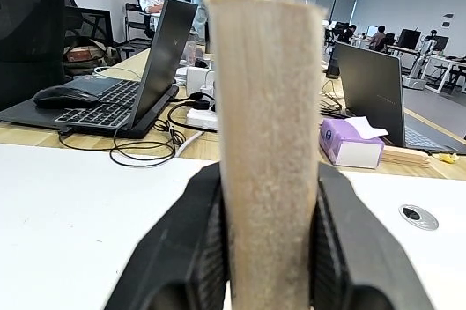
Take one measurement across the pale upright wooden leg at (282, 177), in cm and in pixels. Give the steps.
Real size ≈ 2.4 cm
Edge pixels: (221, 177), (316, 177)
Size in the image = 316 − 221 = 95 px
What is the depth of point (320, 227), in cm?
6.5
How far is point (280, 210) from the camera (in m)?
0.066
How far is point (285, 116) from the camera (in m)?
0.062
